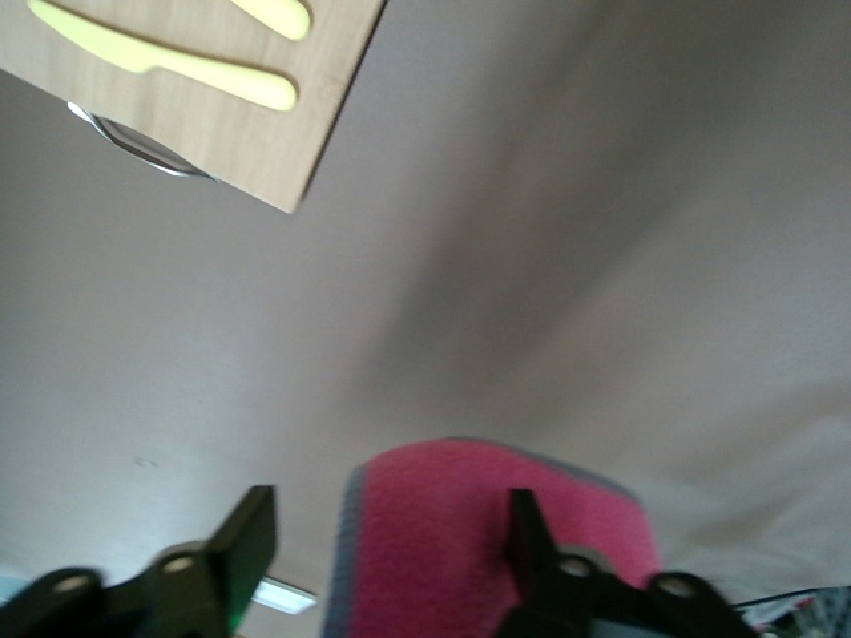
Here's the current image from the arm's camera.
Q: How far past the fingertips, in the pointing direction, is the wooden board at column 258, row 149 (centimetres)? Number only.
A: 22.9
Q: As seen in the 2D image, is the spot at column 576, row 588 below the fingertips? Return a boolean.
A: True
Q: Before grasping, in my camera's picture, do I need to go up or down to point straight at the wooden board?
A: up
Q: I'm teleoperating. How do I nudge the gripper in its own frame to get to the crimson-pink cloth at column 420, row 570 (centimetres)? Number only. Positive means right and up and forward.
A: (+0.8, -0.1, -3.2)
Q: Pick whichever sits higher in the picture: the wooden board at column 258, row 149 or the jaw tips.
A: The wooden board at column 258, row 149
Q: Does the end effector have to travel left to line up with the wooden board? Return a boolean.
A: True
